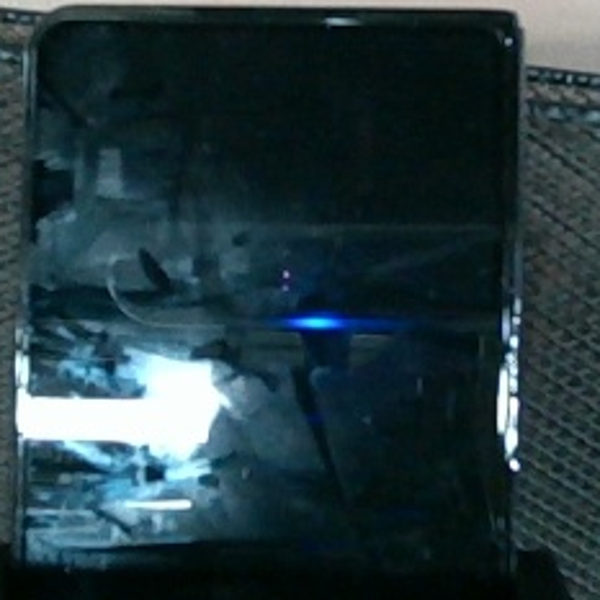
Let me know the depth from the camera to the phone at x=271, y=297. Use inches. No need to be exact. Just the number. 6
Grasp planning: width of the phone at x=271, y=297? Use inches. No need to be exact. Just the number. 3
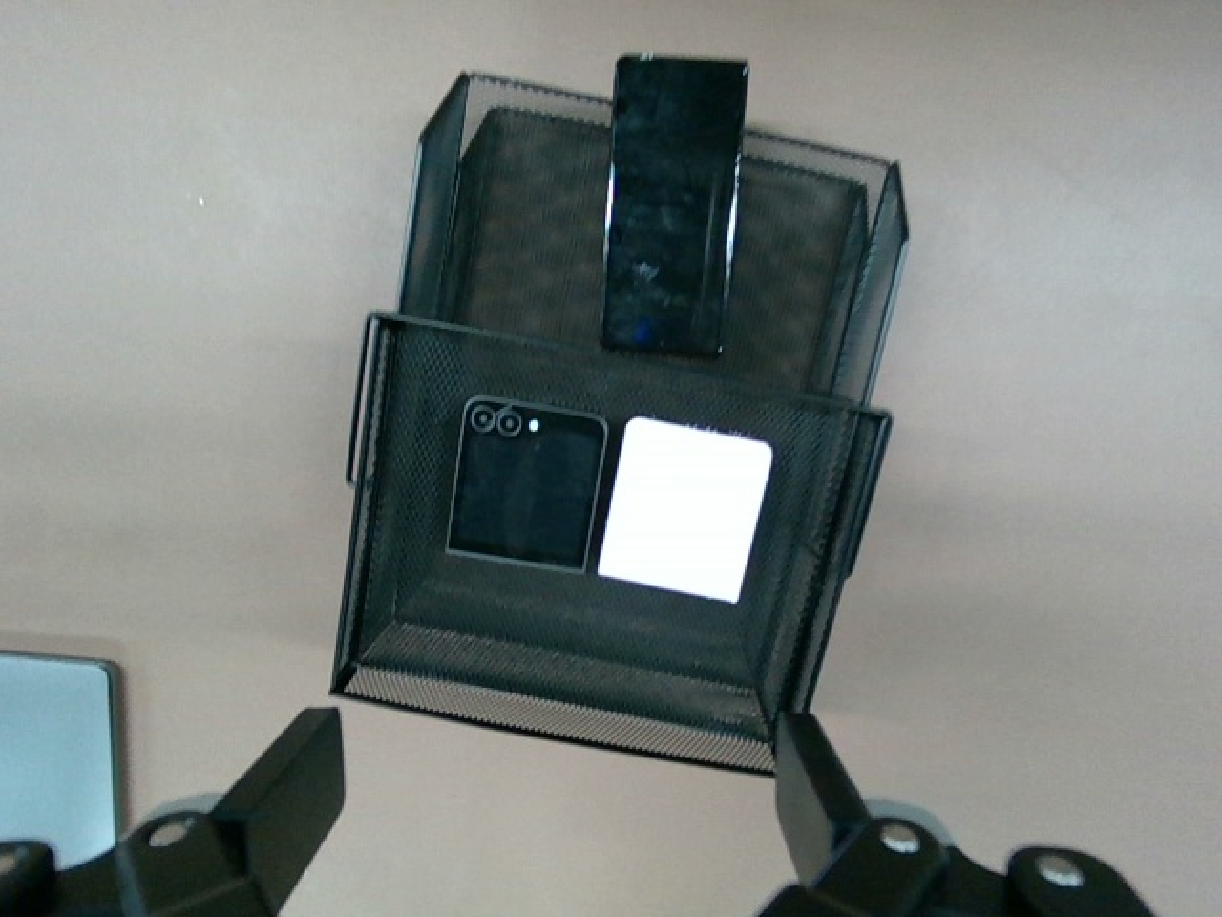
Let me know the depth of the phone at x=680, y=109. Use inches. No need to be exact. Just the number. 15
